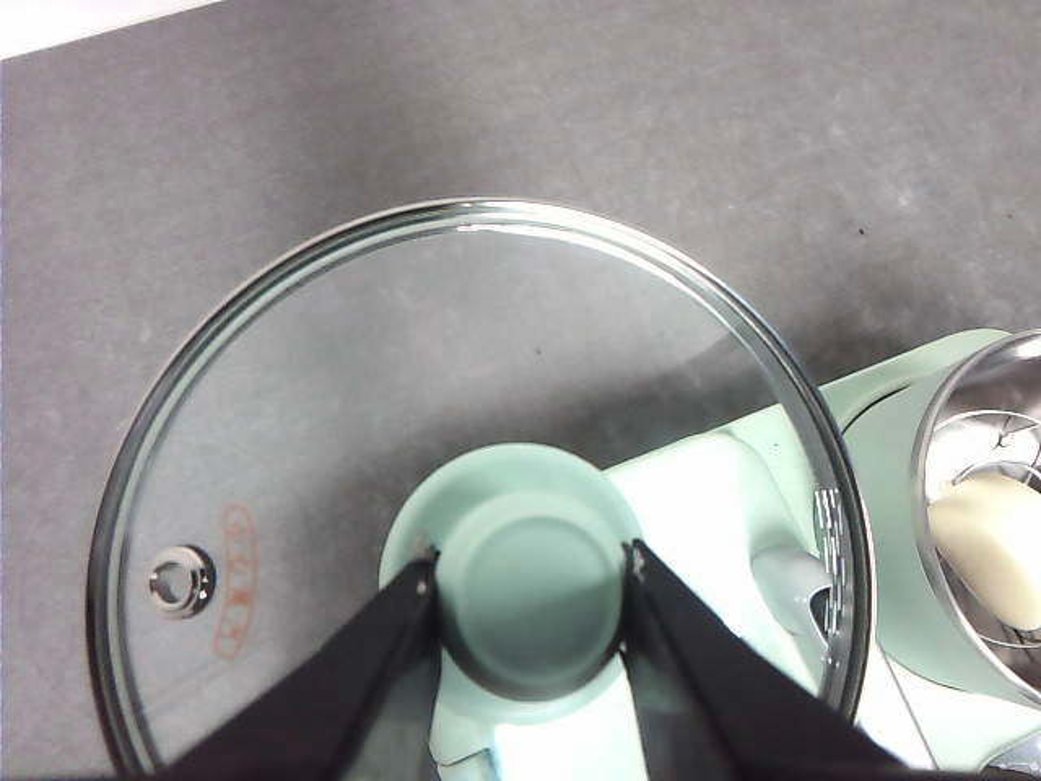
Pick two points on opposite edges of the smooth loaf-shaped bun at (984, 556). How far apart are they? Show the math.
Actual size: about 5.6 cm
Endpoints: (984, 474), (984, 606)
Apparent size = 606 - 474 = 132 px
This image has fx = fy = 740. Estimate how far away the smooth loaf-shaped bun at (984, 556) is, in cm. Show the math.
Distance = focal length * actual size / apparent size = 740 * 5.6 / 132 = 31.4 cm
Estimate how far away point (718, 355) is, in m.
0.446
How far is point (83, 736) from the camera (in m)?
0.368
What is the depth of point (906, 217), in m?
0.477
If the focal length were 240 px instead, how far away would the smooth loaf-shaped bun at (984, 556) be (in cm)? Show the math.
Distance = focal length * actual size / apparent size = 240 * 5.6 / 132 = 10.2 cm
